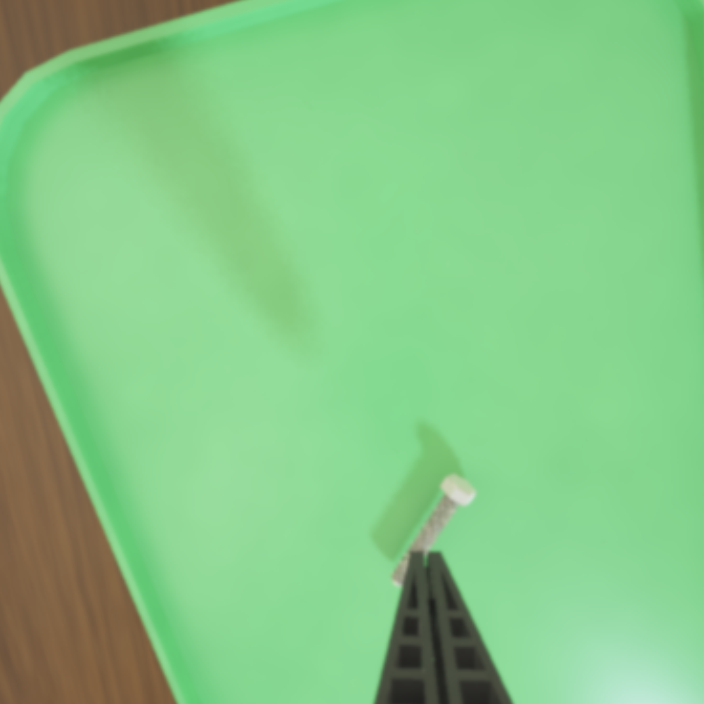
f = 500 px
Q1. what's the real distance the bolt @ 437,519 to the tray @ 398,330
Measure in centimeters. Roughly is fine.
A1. Just about 6 centimeters.

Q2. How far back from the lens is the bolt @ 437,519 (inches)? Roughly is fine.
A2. That's 6 inches.

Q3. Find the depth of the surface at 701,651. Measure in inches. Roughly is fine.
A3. About 7 inches.

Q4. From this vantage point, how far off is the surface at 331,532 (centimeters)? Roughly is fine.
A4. About 17 centimeters from the camera.

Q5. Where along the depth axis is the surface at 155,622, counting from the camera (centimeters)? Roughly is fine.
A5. The depth is 17 centimeters.

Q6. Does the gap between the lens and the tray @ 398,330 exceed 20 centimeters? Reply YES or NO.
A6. NO

